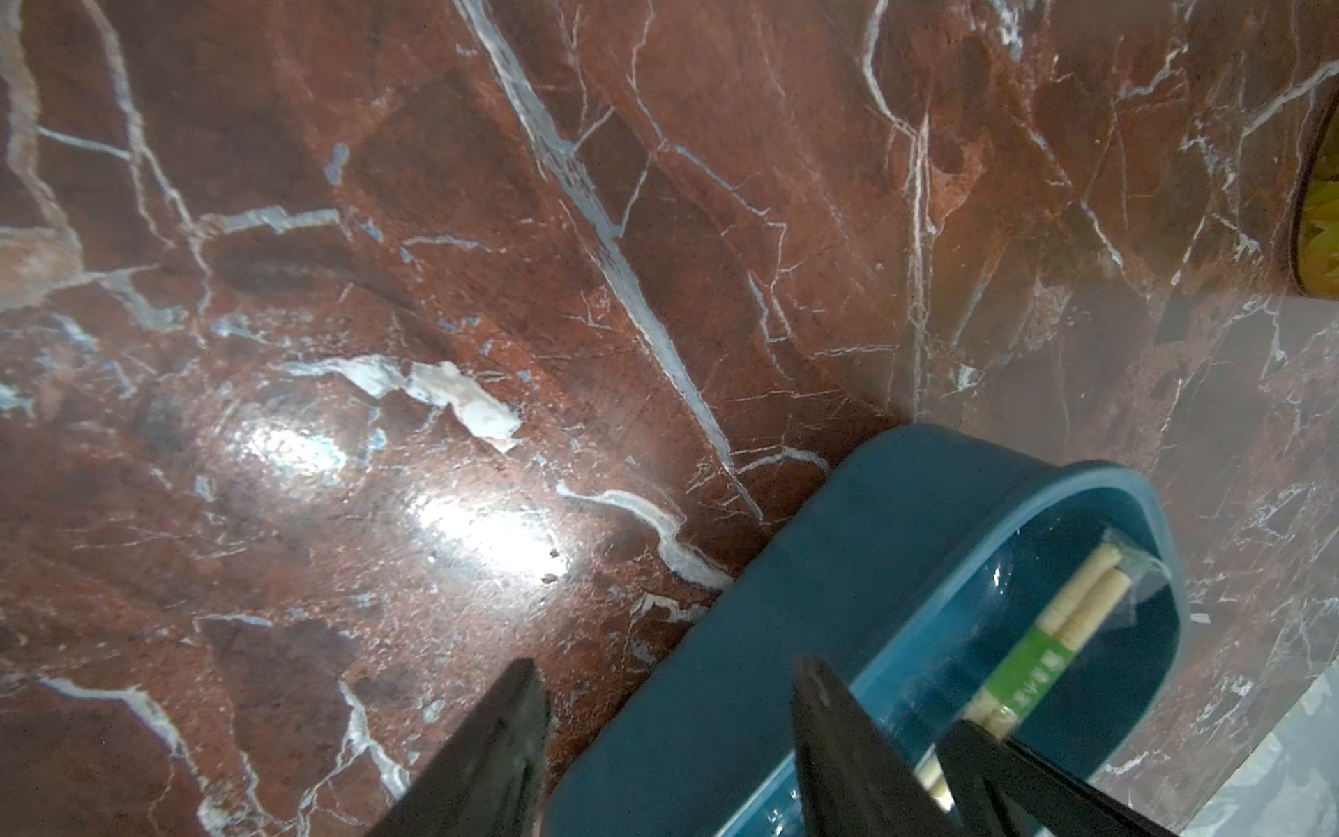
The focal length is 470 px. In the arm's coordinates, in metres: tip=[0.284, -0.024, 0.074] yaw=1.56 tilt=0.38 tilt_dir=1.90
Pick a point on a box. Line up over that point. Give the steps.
Box: pixel (832, 579)
Spot straight below the gripper: (598, 518)
Error right in the picture ≈ 0.063 m
Error up in the picture ≈ -0.011 m
Picture right, in the arm's axes = (cos(yaw), sin(yaw)) = (cos(1.56), sin(1.56)) = (0.011, 1.000)
Picture up, in the arm's axes = (-sin(yaw), cos(yaw)) = (-1.000, 0.011)
Move = error right · picture right + error up · picture up = 0.063 · (0.011, 1.000) + (-0.011) · (-1.000, 0.011) = (0.012, 0.063) m
Target = tip + move = (0.284, -0.024) + (0.012, 0.063) = (0.296, 0.039) m
Distance to move = √(0.012² + 0.063²) = 0.064 m
Already lined up (within 0.02 m)? 0.064 ≥ 0.02, so no
